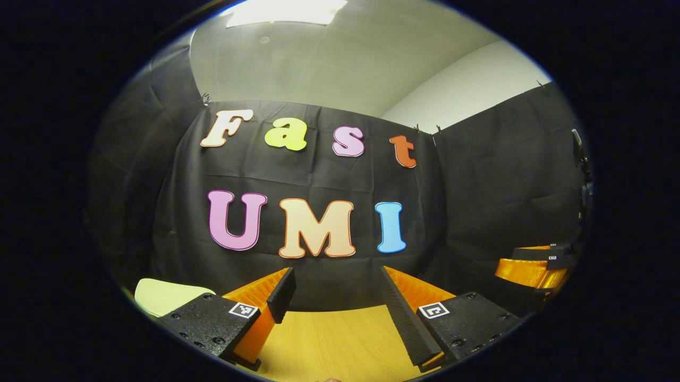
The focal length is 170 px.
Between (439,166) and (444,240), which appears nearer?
(444,240)

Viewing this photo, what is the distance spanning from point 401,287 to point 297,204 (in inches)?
25.59

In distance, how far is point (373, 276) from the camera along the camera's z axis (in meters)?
0.69

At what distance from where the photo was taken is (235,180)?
0.67 meters

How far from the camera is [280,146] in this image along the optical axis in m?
0.79

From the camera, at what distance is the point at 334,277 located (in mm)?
657

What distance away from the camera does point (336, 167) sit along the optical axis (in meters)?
0.82

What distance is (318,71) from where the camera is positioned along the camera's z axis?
56.09 inches

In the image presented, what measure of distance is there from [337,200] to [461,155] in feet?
2.75

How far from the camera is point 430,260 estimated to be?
72.5cm

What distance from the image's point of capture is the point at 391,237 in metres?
0.74

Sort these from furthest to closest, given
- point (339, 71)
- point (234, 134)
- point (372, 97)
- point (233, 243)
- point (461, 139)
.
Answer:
point (372, 97)
point (339, 71)
point (461, 139)
point (234, 134)
point (233, 243)

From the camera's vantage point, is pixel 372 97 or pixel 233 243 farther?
pixel 372 97

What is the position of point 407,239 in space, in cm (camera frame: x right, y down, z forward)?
(32.8, 25.8, 74.9)

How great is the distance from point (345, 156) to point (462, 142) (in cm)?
79.9

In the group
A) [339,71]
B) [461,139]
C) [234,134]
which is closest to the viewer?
[234,134]

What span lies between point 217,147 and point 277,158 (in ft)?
1.20

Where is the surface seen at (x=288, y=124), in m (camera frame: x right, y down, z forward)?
(-0.293, -0.435, 0.849)

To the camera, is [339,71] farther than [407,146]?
Yes

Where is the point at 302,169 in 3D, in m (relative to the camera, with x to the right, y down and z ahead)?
(-0.179, -0.126, 0.781)

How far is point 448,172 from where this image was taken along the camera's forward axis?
33.02 inches

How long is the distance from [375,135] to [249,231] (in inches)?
35.12

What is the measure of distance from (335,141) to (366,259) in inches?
27.47
